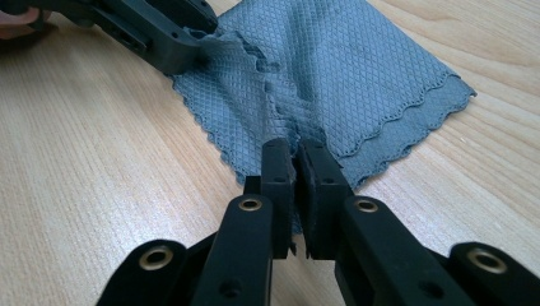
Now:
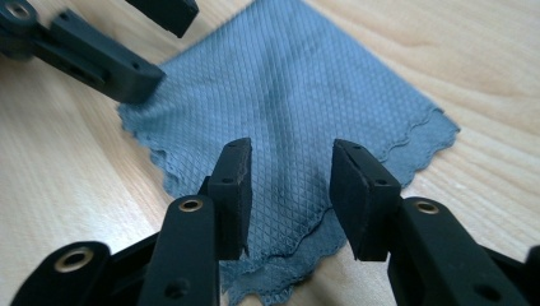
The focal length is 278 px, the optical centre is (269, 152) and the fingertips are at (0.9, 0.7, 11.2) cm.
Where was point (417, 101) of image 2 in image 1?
[434, 67]
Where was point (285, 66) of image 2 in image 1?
[310, 26]
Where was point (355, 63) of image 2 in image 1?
[377, 29]
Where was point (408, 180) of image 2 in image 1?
[420, 137]
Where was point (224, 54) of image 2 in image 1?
[254, 20]
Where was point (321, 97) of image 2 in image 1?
[342, 56]
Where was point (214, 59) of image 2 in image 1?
[245, 25]
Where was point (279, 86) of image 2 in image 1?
[304, 44]
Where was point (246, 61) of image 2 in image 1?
[274, 26]
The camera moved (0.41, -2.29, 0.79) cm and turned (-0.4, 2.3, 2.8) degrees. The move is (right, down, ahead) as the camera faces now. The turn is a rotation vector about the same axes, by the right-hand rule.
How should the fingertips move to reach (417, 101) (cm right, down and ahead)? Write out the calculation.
Same point in image 1: (434, 67)
Lens distortion: small
With the camera's turn undone = (434, 67) rotated by (0.4, -2.3, -2.8) degrees = (415, 59)
Parallax in y = 59 - 101 = -42 px
Pixels from centre = 59 - 152 = -93 px
Depth = (focal length * move down - pixels from centre * move ahead) / parallax = (278 * (-2.29) - (-93) * 0.79) / (-42) = (-636.62 - (-73.47)) / (-42) = -563.15 / (-42) = 13.4 cm
Right of the camera = (x - centre x) * depth / focal length = (417 - 269) * 13.4 / 278 = 7.1 cm
Down from the camera = (y - centre y) * depth / focal length = (101 - 152) * 13.4 / 278 = -2.5 cm
Offset = (right, down, depth) - fingertips = (7.1, -2.5, 13.4) - (0.9, 0.7, 11.2) = (6.2, -3.2, 2.2) cm
Between the fingers? no
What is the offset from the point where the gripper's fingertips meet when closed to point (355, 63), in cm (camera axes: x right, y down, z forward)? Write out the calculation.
Same point in image 1: (377, 29)
Lens distortion: small
With the camera's turn undone = (377, 29) rotated by (0.4, -2.3, -2.8) degrees = (359, 24)
Parallax in y = 24 - 63 = -39 px
Pixels from centre = 24 - 152 = -128 px
Depth = (focal length * move down - pixels from centre * move ahead) / parallax = (278 * (-2.29) - (-128) * 0.79) / (-39) = (-636.62 - (-101.12)) / (-39) = -535.5 / (-39) = 13.7 cm
Right of the camera = (x - centre x) * depth / focal length = (355 - 269) * 13.7 / 278 = 4.2 cm
Down from the camera = (y - centre y) * depth / focal length = (63 - 152) * 13.7 / 278 = -4.4 cm
Offset = (right, down, depth) - fingertips = (4.2, -4.4, 13.7) - (0.9, 0.7, 11.2) = (3.3, -5.1, 2.5) cm
Between the fingers? no
